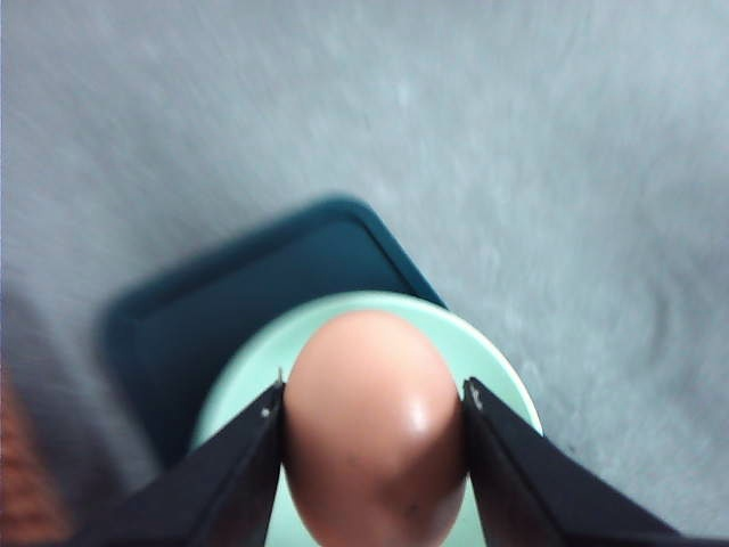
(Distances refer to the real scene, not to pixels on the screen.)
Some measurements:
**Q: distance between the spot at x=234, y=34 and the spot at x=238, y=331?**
8.9 inches

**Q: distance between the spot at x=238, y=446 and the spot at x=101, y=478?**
7.2 inches

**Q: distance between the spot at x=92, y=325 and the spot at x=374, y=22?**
11.5 inches

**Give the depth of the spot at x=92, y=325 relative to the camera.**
10.5 inches

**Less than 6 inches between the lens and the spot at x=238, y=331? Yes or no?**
no

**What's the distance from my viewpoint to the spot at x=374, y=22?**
15.7 inches

